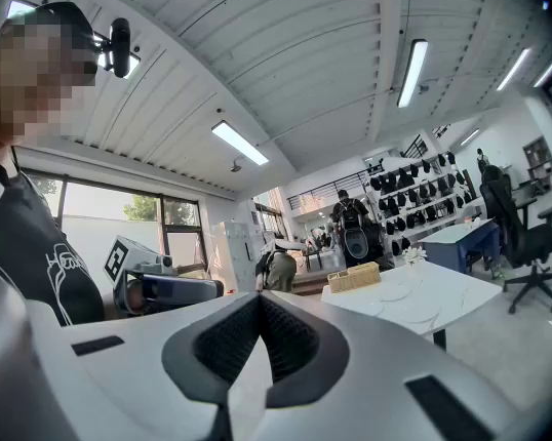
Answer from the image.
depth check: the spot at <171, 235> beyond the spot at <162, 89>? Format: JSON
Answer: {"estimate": true}
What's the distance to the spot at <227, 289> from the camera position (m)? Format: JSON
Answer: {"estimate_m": 2.85}
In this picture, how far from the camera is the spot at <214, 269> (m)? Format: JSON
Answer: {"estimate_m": 3.00}
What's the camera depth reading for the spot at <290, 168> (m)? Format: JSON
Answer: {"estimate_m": 3.67}
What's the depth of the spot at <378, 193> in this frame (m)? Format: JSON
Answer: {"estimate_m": 2.69}
